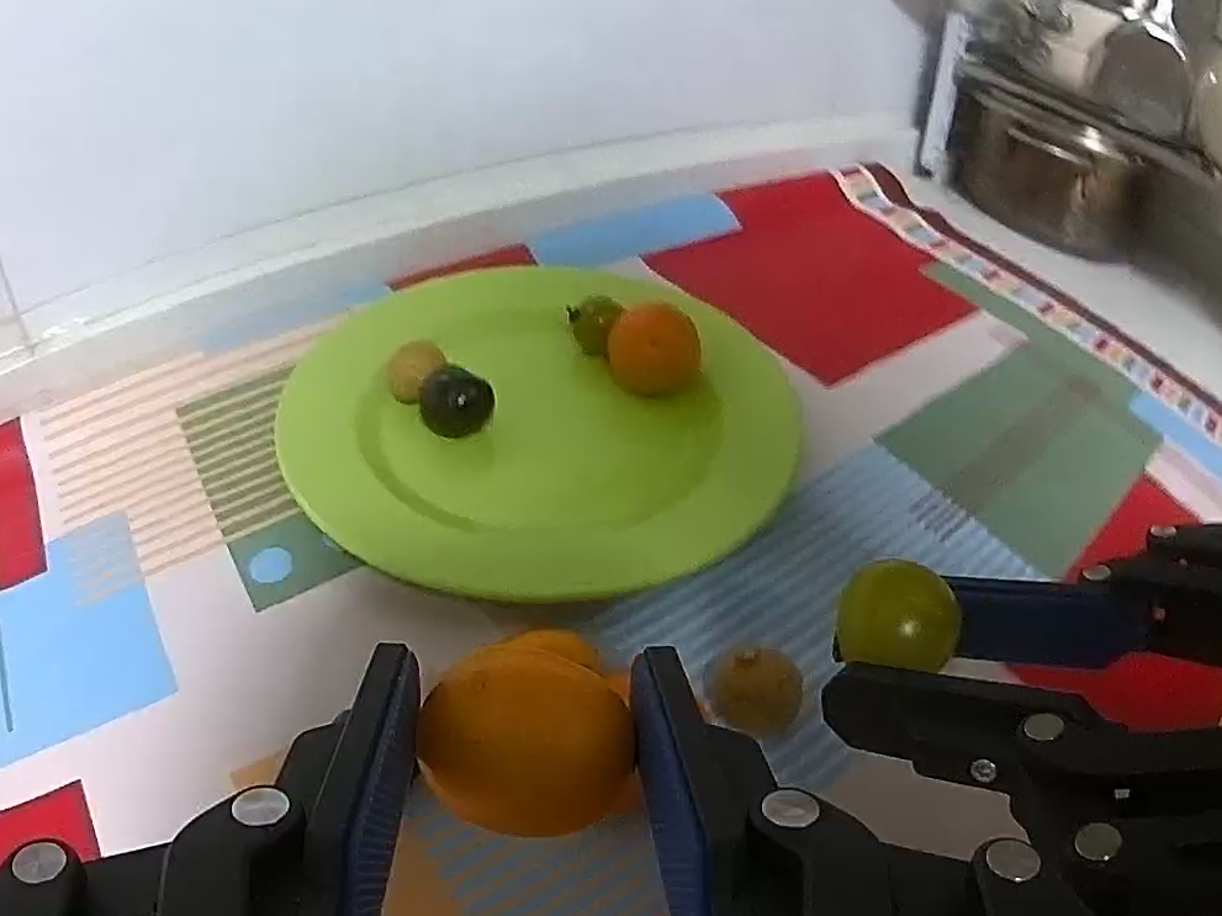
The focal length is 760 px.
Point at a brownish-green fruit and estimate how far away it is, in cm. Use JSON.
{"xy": [899, 614], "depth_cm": 13.1}
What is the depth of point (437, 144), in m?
0.383
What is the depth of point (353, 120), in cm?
34.8
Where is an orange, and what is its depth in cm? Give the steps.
Location: (652, 342)
Opposite edges: (607, 348), (701, 348)
Size in the image = 701 - 607 = 94 px
Actual size ≈ 4.1 cm
Depth = focal length × actual size / size in the image = 760 × 4.1 / 94 = 33.1 cm
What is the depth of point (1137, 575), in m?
0.122
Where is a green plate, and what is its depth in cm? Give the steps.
Location: (591, 491)
Opposite edges: (275, 434), (799, 434)
Size in the image = 799 - 275 = 524 px
Actual size ≈ 21.3 cm
Depth = focal length × actual size / size in the image = 760 × 21.3 / 524 = 30.9 cm
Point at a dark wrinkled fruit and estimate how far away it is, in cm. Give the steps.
Location: (454, 402)
Opposite edges: (420, 391), (491, 415)
Size in the image = √((491 - 420)² + (415 - 391)²) = 75 px
Actual size ≈ 3.1 cm
Depth = focal length × actual size / size in the image = 760 × 3.1 / 75 = 31.4 cm
